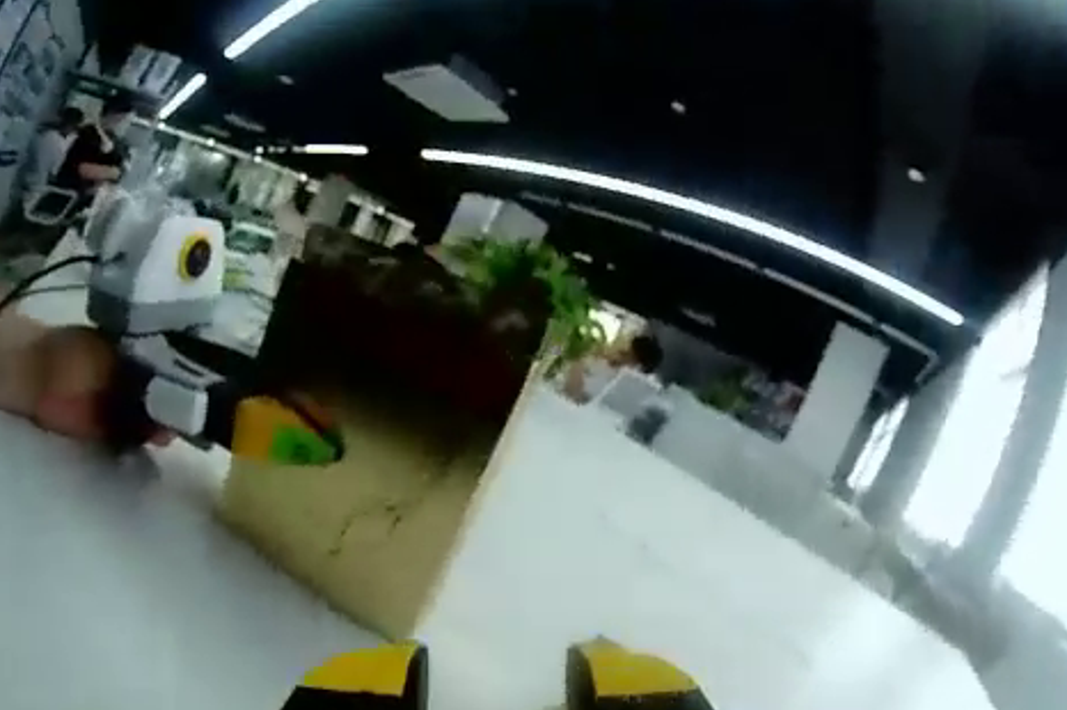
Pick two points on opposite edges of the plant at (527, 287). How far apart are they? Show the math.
Real span ≈ 33.1 cm
Edge pixels: (479, 239), (592, 352)
Span in pixels = √((592 - 479)² + (352 - 239)²) = 160 px
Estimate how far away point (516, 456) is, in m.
0.624
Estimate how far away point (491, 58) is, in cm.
305.9
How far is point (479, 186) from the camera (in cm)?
541.4
